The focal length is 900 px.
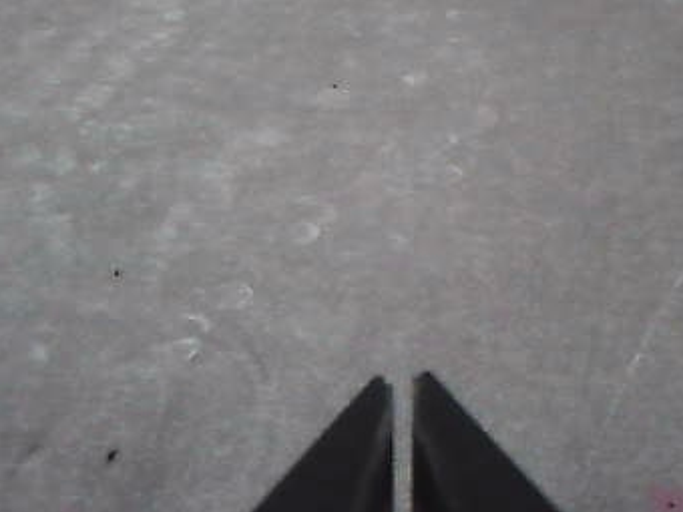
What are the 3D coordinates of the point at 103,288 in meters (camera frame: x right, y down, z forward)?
(-0.086, 0.011, 0.337)

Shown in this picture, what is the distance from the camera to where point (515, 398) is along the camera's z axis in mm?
281

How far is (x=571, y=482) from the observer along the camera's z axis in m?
0.255

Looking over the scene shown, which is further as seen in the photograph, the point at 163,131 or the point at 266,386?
the point at 163,131

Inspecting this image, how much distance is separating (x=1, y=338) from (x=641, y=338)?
21.5 centimetres

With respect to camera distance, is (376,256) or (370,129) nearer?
(376,256)

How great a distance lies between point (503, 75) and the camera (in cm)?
45.6

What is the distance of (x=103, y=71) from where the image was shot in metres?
0.483

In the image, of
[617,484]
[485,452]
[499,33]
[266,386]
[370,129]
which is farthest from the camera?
[499,33]

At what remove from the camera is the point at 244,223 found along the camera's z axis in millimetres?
364

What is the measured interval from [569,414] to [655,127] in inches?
7.27

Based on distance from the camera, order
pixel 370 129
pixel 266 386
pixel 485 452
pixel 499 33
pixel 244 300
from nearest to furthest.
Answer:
pixel 485 452
pixel 266 386
pixel 244 300
pixel 370 129
pixel 499 33

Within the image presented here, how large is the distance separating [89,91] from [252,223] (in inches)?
6.12

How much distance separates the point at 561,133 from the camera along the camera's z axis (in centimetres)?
40.7

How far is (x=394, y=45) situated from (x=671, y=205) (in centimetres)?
19.6

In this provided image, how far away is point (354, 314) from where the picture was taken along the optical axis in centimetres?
31.6

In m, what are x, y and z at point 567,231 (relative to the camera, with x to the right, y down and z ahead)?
(0.088, -0.009, 0.347)

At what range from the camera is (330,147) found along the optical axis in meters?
0.408

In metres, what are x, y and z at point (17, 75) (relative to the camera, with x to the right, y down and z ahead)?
(-0.170, -0.096, 0.483)

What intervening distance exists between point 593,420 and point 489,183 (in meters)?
0.132

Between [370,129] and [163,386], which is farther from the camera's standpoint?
[370,129]

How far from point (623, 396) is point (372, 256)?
0.107 meters

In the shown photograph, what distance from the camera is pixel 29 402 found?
0.962 feet
